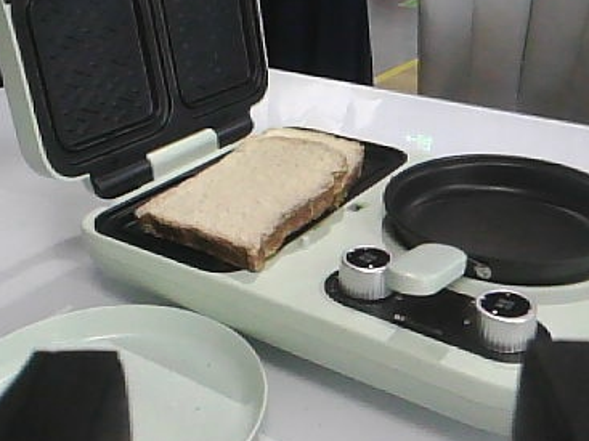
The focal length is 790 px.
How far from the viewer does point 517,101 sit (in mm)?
1800

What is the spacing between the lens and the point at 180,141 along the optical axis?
2.090 ft

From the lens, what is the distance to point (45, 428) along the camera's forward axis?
8.5 centimetres

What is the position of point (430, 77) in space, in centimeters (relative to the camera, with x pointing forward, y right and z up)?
(175.6, 30.6, 32.0)

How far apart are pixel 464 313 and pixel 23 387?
371 mm

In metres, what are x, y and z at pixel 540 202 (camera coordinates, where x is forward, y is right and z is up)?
(0.578, 0.180, 0.013)

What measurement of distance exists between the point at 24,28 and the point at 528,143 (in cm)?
53.7

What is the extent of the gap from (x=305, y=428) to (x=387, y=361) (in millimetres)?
64

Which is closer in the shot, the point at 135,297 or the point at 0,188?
the point at 135,297

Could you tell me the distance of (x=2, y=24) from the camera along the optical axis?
508 millimetres

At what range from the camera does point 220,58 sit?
0.678 metres

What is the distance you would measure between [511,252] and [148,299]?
0.840 ft

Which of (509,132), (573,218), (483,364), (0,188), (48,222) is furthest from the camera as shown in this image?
(509,132)

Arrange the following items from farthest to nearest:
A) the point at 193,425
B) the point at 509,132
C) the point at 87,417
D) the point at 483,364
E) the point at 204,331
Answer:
the point at 509,132 > the point at 204,331 > the point at 193,425 > the point at 483,364 > the point at 87,417

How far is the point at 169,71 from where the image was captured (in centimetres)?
62.8

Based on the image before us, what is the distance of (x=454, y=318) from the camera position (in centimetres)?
43.8

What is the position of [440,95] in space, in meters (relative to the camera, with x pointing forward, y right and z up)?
(1.771, 0.330, 0.283)

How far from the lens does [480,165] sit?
59.6 cm

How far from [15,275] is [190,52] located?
22.4 cm

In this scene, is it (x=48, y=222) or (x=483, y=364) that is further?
(x=48, y=222)

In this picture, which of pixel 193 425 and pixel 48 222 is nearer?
pixel 193 425

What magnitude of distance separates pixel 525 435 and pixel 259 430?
366 mm

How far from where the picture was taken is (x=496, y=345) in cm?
41.4
